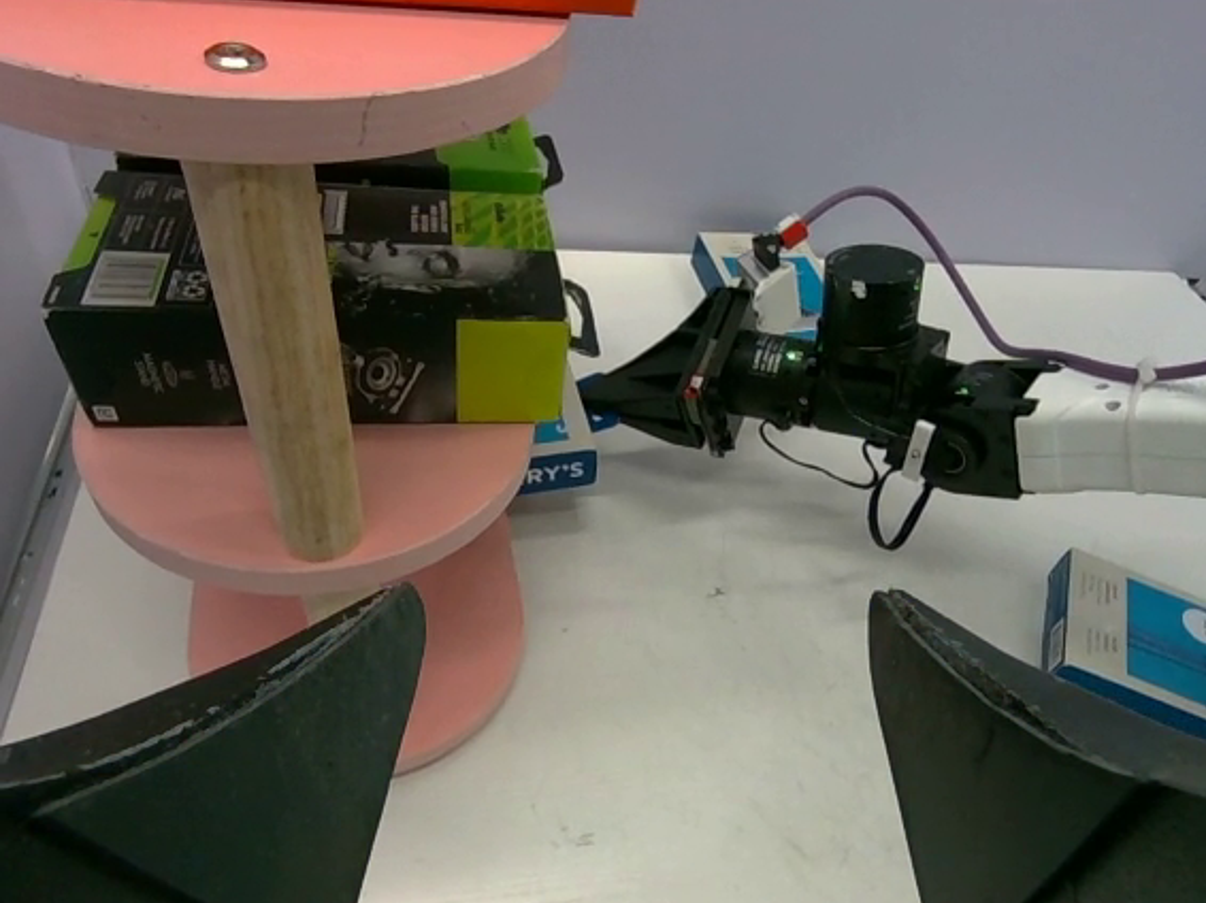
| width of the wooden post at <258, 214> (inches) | 1.1 |
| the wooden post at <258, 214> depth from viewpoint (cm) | 19.9 |
